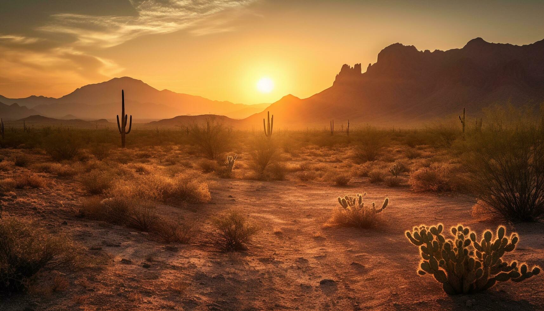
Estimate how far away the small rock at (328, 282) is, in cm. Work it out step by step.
Endpoints: (319, 282), (335, 281)
Physical span ~ 27.7 cm
Span in the image = sqrt((335 - 319)**2 + (282 - 281)**2) = 16 px
Focal length ~ 330 px
Distance = focal length * physical span / span in the image = 330 * 27.7 / 16 = 571.3 cm
